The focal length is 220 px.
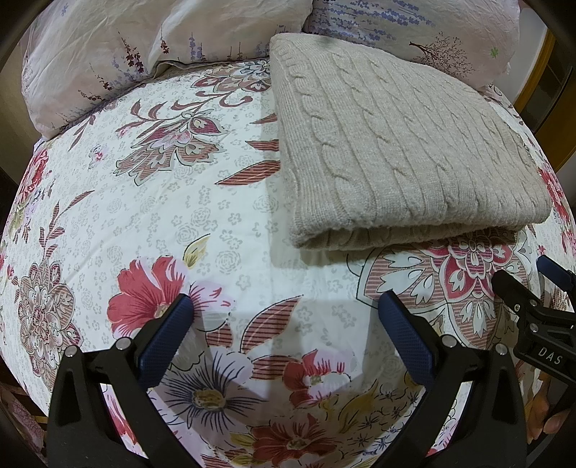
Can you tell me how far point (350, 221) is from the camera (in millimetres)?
79

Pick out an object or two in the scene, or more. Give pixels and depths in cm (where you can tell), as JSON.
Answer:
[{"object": "beige cable-knit sweater", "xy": [396, 154]}, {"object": "flowered bedspread", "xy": [179, 215], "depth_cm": 11.3}]

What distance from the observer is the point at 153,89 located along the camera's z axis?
173 mm

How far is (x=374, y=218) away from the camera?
0.081 meters

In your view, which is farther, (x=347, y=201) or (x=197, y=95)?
(x=197, y=95)

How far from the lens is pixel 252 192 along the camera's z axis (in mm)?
121

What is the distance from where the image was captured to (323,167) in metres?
0.084

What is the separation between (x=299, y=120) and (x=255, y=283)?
3.11 inches

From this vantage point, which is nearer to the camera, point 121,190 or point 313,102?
point 313,102

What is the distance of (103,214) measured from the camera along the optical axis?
0.111 metres

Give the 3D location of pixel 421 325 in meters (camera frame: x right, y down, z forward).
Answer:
(0.050, 0.034, 0.069)

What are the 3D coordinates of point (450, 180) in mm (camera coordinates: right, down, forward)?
(74, -26, 81)

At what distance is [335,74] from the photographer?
104mm

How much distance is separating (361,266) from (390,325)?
0.110 feet

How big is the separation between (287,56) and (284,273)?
138 millimetres

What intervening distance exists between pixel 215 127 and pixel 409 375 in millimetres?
199

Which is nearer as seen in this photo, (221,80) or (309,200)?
(309,200)

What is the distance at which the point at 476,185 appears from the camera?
3.14 inches
